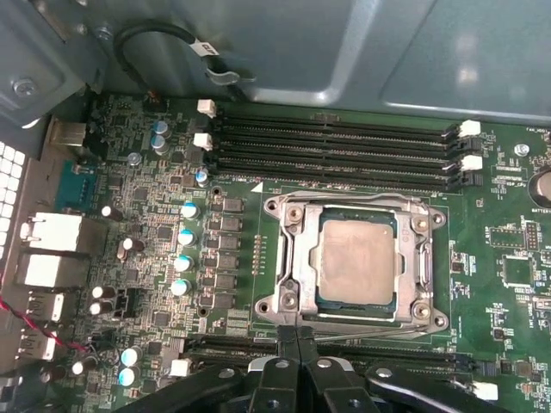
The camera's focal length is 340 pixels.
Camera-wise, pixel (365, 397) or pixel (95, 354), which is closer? Pixel (365, 397).
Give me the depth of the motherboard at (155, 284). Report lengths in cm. About 18.3 cm.
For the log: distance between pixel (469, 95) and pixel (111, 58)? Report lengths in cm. About 18.9 cm.
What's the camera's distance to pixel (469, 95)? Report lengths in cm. About 18.4 cm.
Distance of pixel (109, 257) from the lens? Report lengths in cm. About 18.5 cm.
